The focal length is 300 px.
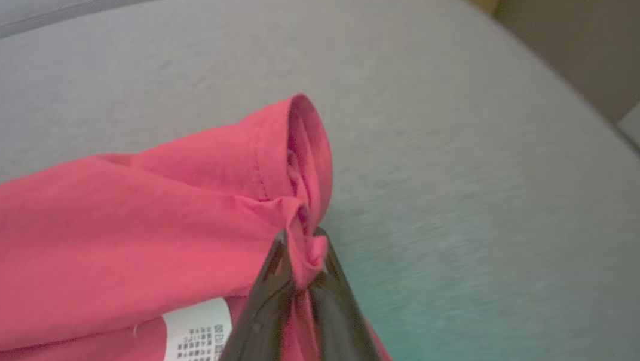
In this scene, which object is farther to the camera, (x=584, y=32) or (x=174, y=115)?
(x=584, y=32)

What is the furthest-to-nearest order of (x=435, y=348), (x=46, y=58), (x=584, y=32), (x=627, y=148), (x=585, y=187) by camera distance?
1. (x=584, y=32)
2. (x=46, y=58)
3. (x=627, y=148)
4. (x=585, y=187)
5. (x=435, y=348)

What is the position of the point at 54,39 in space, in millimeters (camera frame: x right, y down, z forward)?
(-230, -123, 243)

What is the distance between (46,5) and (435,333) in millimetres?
589

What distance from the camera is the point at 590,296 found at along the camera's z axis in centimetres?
13.5

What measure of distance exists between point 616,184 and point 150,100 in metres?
0.28

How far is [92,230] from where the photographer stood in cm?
11.6

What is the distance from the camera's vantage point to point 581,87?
1.618 feet

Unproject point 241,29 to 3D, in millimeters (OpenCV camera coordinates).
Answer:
(-64, -122, 246)

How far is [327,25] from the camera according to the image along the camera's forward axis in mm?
254

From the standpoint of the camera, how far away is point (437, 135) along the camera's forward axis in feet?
0.61

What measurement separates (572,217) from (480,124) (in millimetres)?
72

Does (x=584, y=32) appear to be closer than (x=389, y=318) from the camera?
No

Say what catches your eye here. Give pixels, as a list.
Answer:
- white care label [189, 346]

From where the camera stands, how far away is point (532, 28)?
1.670 ft

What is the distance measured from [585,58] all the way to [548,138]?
40.7 cm

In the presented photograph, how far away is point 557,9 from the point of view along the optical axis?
469 millimetres

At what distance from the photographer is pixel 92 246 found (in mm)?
115
